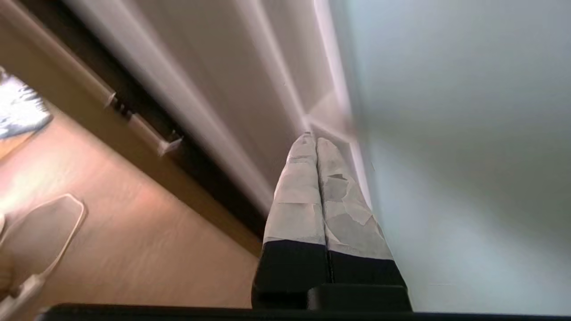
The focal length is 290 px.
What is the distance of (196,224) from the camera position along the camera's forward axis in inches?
39.98

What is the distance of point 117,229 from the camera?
1161 millimetres

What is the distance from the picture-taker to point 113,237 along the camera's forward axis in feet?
3.770

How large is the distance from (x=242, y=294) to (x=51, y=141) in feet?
6.108

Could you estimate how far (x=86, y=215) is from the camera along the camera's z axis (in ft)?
4.269

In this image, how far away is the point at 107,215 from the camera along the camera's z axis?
124.3 cm

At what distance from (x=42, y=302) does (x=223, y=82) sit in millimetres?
1289

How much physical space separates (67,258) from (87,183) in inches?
16.27

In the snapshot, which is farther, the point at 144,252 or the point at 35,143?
the point at 35,143

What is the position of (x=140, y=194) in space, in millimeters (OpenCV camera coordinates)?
(-626, 138, 1227)

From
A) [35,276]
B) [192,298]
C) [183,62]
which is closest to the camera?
[183,62]

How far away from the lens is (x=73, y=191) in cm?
145.5

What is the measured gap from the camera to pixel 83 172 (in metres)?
1.521

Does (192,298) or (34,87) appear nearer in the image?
(34,87)

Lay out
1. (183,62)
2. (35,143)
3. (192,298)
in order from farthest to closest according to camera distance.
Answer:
1. (35,143)
2. (192,298)
3. (183,62)

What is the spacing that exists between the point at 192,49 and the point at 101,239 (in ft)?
3.856

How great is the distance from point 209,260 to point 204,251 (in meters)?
0.041

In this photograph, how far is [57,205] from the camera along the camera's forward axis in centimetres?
143.4

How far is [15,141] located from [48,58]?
247.7 cm

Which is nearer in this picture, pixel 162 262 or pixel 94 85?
pixel 94 85

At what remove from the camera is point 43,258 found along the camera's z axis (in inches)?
48.58

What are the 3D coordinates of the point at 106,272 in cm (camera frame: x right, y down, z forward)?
(-66.9, 41.0, 105.8)

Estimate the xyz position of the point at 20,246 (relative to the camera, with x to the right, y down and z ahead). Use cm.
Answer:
(-125.3, 40.1, 134.4)
